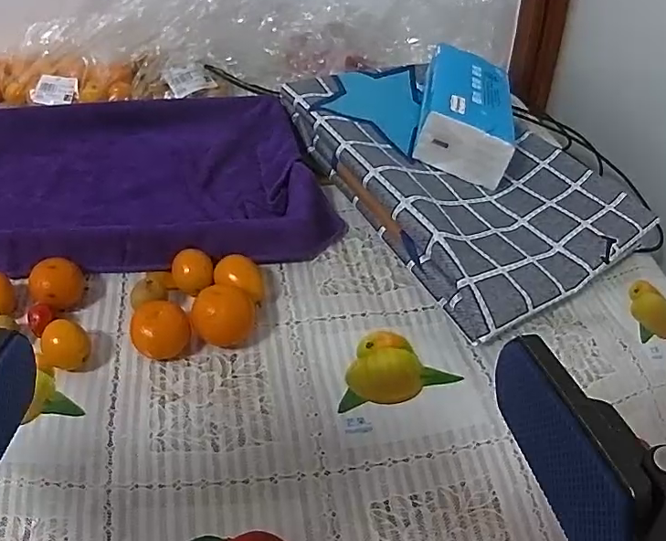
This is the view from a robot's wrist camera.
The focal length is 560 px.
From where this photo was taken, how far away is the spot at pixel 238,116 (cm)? 55.0 cm
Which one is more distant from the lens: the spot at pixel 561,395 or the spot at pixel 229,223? The spot at pixel 229,223
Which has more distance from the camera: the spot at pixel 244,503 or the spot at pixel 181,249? The spot at pixel 181,249
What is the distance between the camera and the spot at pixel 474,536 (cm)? 29.1 cm
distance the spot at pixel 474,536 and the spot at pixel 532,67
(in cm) 66.9 cm
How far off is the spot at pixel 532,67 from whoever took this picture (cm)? 74.8 cm
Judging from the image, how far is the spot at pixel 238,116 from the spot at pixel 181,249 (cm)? 20.1 cm
